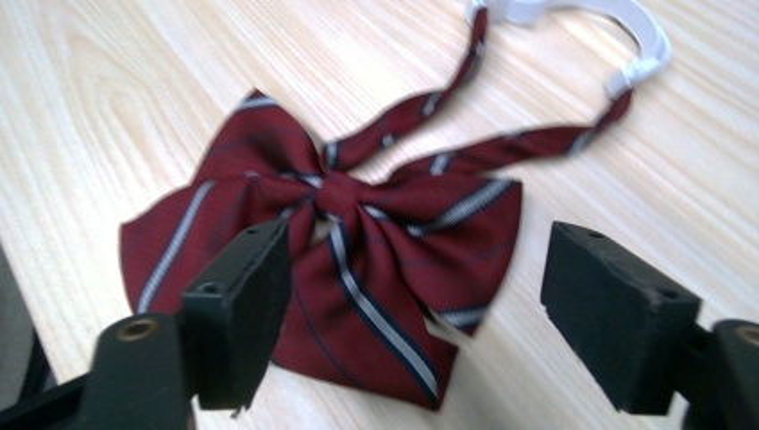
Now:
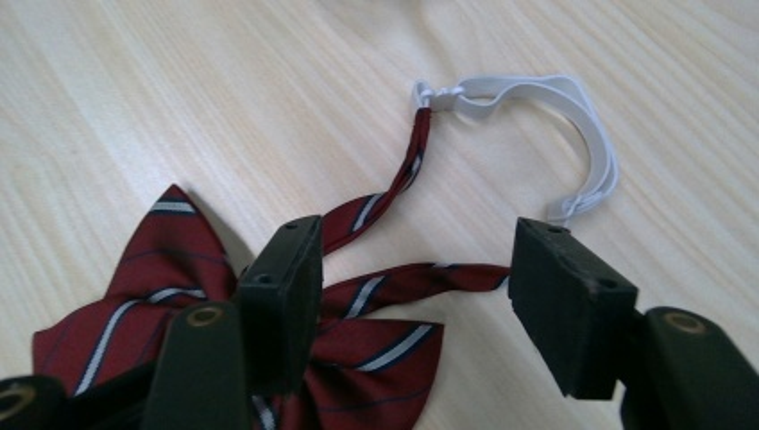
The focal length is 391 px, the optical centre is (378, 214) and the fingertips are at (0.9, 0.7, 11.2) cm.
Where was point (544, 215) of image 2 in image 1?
[604, 89]
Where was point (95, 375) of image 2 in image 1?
[176, 256]
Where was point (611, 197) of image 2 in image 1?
[664, 75]
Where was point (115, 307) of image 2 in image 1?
[196, 192]
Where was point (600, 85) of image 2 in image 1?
out of view
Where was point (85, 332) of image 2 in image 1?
[166, 219]
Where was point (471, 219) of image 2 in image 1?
[532, 103]
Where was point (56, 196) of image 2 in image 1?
[147, 113]
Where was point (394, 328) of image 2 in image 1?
[475, 181]
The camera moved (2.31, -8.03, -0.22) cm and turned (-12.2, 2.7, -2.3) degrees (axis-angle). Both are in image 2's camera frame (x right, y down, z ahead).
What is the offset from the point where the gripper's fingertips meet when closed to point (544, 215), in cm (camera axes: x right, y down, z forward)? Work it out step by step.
Match in image 1: (604, 89)
Lens distortion: small
Without the rotation = (604, 89) rotated by (12.2, -2.7, 2.3) degrees = (607, 4)
Shift in y = 4 - 215 = -211 px
Pixels from centre = 4 - 214 = -210 px
Depth = (focal length × move down - pixels from centre × move ahead) / shift = (391 × (-8.03) - (-210) × (-0.22)) / (-211) = (-3139.73 - 46.2) / (-211) = -3185.93 / (-211) = 15.1 cm
Right of the camera = (x - centre x) × depth / focal length = (544 - 378) × 15.1 / 391 = 6.4 cm
Down from the camera = (y - centre y) × depth / focal length = (215 - 214) × 15.1 / 391 = 0.0 cm
From the fingertips = (right, down, depth) - fingertips = (6.4, 0.0, 15.1) - (0.9, 0.7, 11.2) = (5.5, -0.7, 3.9) cm
Between the fingers? no
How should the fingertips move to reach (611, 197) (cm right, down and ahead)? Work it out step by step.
Match in image 1: (664, 75)
Lens distortion: small
Without the rotation = (664, 75) rotated by (12.2, -2.7, 2.3) degrees = (671, -8)
Shift in y = -8 - 197 = -205 px
Pixels from centre = -8 - 214 = -222 px
Depth = (focal length × move down - pixels from centre × move ahead) / shift = (391 × (-8.03) - (-222) × (-0.22)) / (-205) = (-3139.73 - 48.84) / (-205) = -3188.57 / (-205) = 15.6 cm
Right of the camera = (x - centre x) × depth / focal length = (611 - 378) × 15.6 / 391 = 9.3 cm
Down from the camera = (y - centre y) × depth / focal length = (197 - 214) × 15.6 / 391 = -0.7 cm
From the fingertips = (right, down, depth) - fingertips = (9.3, -0.7, 15.6) - (0.9, 0.7, 11.2) = (8.4, -1.4, 4.4) cm
Between the fingers? no
